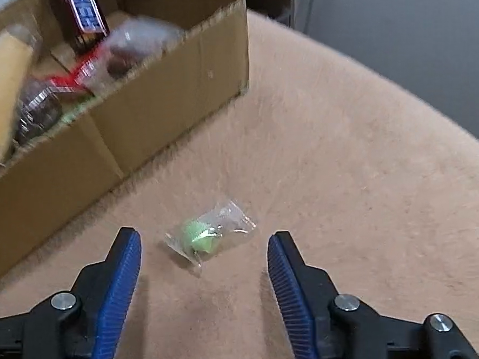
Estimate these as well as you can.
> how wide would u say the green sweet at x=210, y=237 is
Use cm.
1.9 centimetres
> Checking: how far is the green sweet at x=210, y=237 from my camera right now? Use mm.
153 millimetres
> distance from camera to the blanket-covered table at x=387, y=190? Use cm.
15.4 centimetres
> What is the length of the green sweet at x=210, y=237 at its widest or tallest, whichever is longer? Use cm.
3.8 centimetres
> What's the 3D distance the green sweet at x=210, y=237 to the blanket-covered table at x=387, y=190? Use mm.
96 millimetres
